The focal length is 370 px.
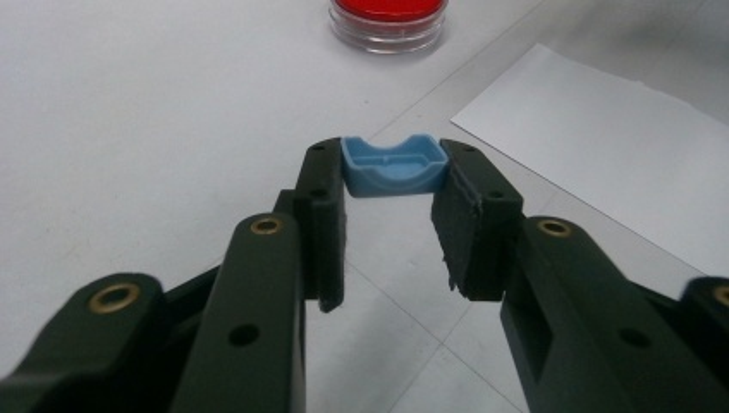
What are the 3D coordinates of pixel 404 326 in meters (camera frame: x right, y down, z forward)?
(0.016, 0.047, 0.147)

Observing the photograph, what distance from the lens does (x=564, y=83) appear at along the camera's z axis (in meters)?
0.234

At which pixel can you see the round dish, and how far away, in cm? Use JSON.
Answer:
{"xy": [389, 21], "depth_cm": 23.0}

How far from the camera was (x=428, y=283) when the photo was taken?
15.7 centimetres

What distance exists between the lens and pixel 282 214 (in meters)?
0.081

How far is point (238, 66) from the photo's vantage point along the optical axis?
0.236 meters

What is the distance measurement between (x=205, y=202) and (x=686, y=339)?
0.176 metres

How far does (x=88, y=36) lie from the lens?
0.818 feet

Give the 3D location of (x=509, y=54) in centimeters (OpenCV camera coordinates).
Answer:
(9.8, -10.3, 25.1)

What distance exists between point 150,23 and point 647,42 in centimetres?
35.2

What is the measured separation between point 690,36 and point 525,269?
30.9 centimetres

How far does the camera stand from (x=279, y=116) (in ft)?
0.696

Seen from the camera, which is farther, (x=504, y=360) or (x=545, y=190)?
(x=545, y=190)

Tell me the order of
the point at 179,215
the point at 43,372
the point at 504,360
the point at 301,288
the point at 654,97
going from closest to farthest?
the point at 43,372
the point at 301,288
the point at 504,360
the point at 179,215
the point at 654,97

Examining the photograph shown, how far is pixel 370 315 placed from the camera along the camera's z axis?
0.149 meters

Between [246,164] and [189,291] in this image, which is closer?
[189,291]

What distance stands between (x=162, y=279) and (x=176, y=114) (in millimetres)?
102

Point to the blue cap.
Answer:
(394,164)

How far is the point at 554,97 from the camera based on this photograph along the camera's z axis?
227 millimetres
